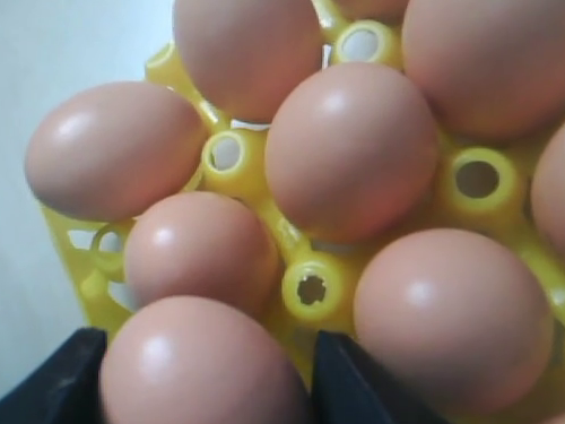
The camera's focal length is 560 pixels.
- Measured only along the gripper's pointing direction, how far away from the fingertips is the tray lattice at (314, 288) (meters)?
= 0.030
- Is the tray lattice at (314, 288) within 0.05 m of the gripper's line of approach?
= yes
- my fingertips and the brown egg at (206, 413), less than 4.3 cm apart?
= yes
